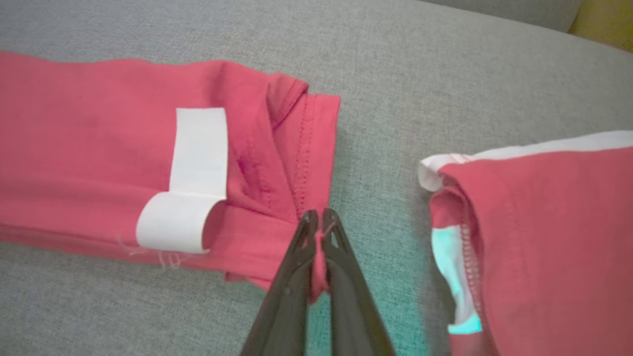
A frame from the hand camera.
[request] I want the one farther from the camera, pixel (92, 209) or pixel (480, 128).
[reply] pixel (480, 128)
[request] What's the camera depth reading for the red hem @ (316, 149) in centimeters?
[reply] 11.3
[request] What's the camera's distance to pixel (231, 302) in centimeters?
[reply] 11.2
[request] What's the distance to pixel (442, 212) from the camera position in centimeters?
[reply] 9.9
[request] Which is nearer to us in this shot, pixel (355, 82) or pixel (103, 157)?
[reply] pixel (103, 157)
[request] Roughly how far is the red hem @ (316, 149) from pixel (103, 157) in the actual scene in centimeters?
[reply] 10.0
[request] What depth does the camera see pixel (207, 194) at in centimeters?
[reply] 9.6
[request] Can you measure pixel (442, 212) to pixel (207, 194) in centimeters?
[reply] 9.5
